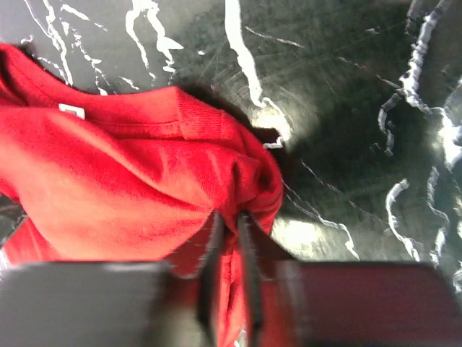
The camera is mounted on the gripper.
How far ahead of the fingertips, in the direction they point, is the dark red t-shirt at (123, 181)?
Around 0.5 inches
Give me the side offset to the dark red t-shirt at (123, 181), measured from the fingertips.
Left by 2.2 inches
